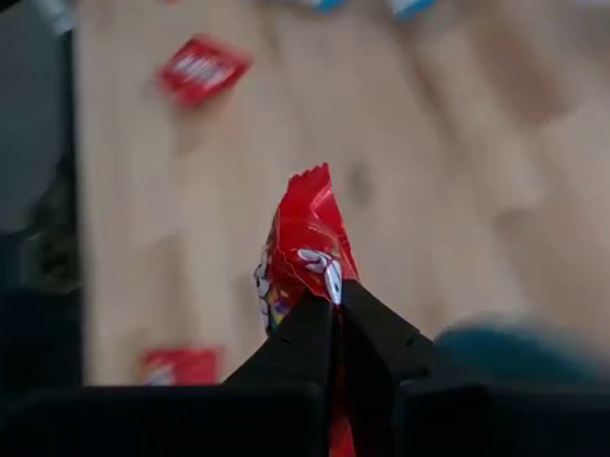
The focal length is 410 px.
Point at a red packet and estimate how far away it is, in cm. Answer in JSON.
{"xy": [205, 67], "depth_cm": 38.3}
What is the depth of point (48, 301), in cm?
33.7
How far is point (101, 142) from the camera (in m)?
0.413
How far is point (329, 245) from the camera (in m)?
0.103
